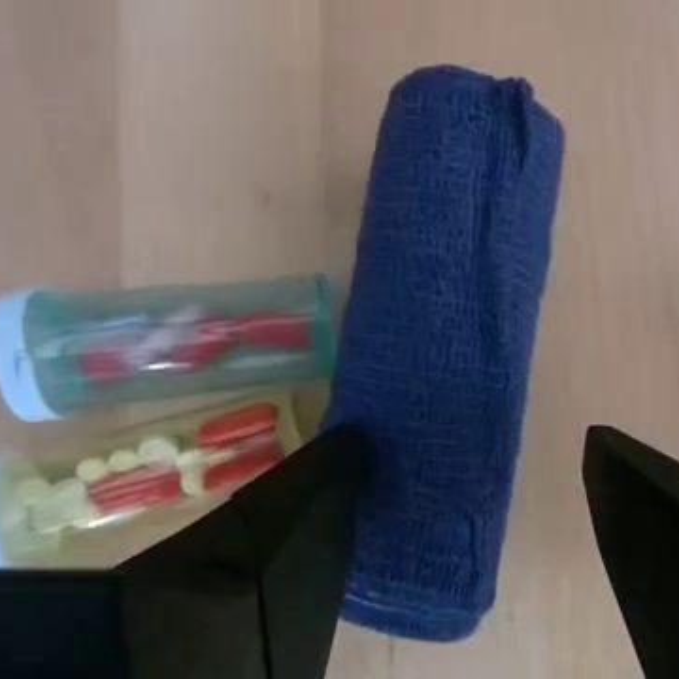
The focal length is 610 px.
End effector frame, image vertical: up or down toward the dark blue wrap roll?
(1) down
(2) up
(2)

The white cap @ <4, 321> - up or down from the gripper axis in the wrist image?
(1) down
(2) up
(2)

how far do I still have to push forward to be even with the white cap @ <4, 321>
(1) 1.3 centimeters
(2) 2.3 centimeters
(1)

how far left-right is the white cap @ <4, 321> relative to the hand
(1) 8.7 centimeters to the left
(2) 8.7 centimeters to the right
(1)

